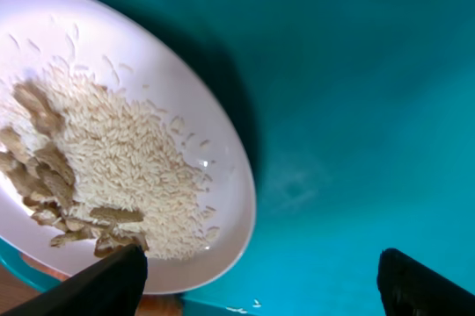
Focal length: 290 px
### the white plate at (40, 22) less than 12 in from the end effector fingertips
yes

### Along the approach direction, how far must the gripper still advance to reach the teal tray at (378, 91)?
around 5.5 cm

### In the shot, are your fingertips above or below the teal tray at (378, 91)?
below

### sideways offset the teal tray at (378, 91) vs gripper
right 5.2 cm

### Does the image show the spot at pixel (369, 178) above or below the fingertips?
above

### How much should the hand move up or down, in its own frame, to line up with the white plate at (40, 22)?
up 7.2 cm

